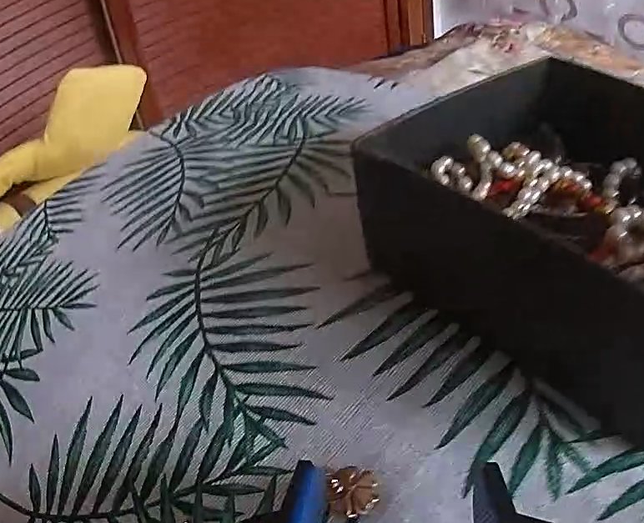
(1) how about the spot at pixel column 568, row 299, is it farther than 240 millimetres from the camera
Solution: nope
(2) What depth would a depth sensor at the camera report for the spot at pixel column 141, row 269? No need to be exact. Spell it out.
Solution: two hundred forty-three millimetres
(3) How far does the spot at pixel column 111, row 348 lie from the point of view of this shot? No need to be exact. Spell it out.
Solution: two hundred five millimetres
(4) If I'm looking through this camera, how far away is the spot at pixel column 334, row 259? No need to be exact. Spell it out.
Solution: two hundred seventeen millimetres
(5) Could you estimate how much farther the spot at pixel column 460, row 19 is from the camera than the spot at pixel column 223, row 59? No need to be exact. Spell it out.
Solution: one thousand one hundred thirty-three millimetres
